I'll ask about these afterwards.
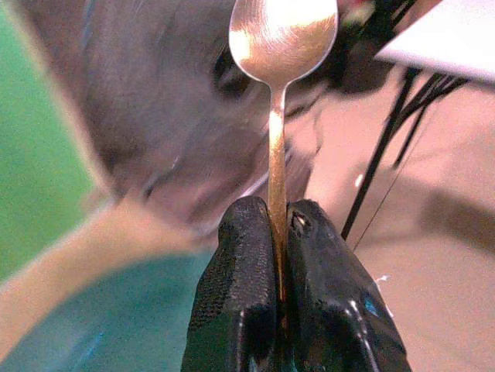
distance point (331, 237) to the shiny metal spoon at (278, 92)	6.5 cm.
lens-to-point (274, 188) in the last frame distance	9.8 cm.
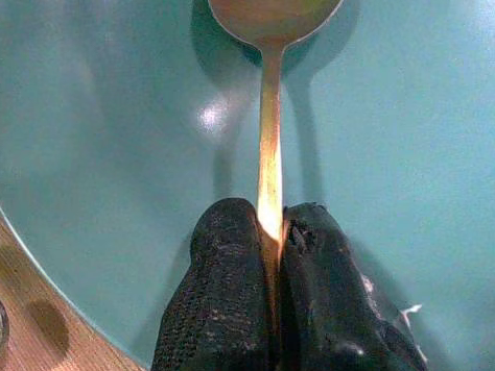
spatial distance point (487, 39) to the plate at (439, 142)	2.9 cm.
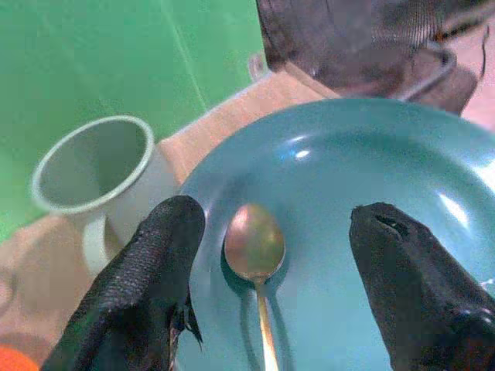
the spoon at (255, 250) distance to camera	21.0 cm.
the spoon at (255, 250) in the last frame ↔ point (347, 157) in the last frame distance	10.2 cm.
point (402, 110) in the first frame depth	76.2 cm.
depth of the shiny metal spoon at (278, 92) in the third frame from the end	11.6 cm.
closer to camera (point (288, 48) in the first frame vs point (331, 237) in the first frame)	Point (331, 237) in the first frame.
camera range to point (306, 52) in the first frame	11.9 cm.
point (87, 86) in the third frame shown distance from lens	23.4 cm.
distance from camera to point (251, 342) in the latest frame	18.1 cm.
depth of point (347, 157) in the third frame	24.2 cm.
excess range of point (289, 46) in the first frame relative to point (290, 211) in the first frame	3.9 cm.
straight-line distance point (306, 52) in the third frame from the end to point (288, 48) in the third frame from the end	0.8 cm.
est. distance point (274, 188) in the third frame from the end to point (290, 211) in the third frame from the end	1.6 cm.
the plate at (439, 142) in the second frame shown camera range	11.4 cm.
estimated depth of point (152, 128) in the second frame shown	12.4 cm.
